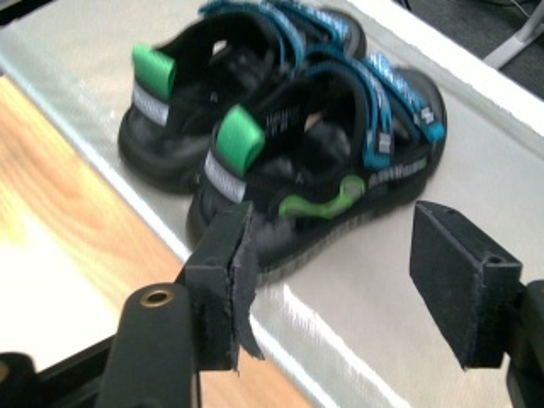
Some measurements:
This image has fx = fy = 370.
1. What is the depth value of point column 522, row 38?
It's 140.9 cm away.
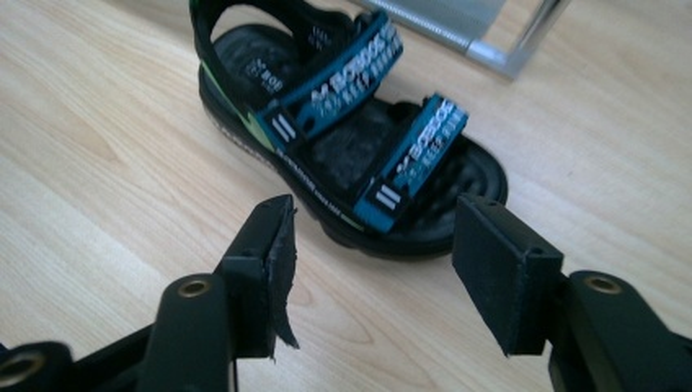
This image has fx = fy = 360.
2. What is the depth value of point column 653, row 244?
It's 19.9 cm away.
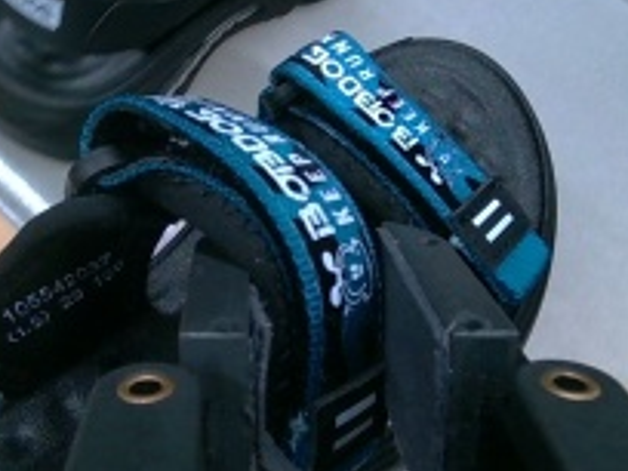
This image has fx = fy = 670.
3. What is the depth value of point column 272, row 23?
It's 25.9 cm away.
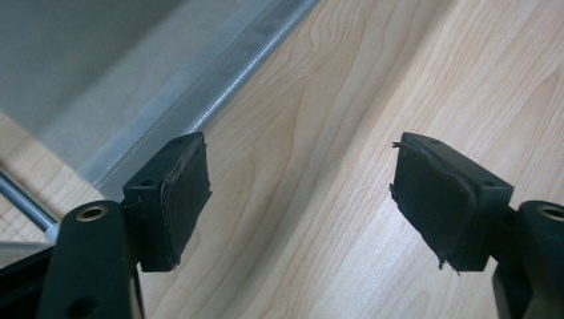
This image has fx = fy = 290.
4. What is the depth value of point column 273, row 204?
It's 17.5 cm away.
